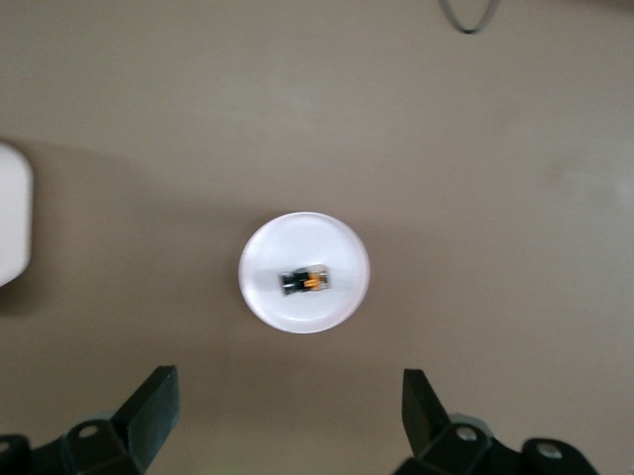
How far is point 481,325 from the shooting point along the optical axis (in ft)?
2.020

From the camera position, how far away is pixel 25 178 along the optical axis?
0.502 meters

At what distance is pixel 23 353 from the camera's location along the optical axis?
22.68 inches

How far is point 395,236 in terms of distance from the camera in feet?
1.893

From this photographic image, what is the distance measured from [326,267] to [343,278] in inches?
1.20

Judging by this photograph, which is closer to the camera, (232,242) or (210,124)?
(210,124)

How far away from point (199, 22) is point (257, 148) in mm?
178

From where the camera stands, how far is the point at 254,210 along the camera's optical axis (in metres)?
0.555

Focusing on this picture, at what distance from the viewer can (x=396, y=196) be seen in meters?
0.565

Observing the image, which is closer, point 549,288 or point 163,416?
point 163,416

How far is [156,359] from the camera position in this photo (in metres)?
0.592

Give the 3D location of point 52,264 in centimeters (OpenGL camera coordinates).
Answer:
(-38.7, -3.7, -55.2)

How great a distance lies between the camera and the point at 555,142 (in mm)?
563

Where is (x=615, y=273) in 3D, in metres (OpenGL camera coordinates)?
(0.479, -0.055, -0.613)

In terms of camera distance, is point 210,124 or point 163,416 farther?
point 210,124

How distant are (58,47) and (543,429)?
951 mm

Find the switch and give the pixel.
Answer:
(305, 281)

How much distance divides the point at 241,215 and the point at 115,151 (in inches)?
7.54
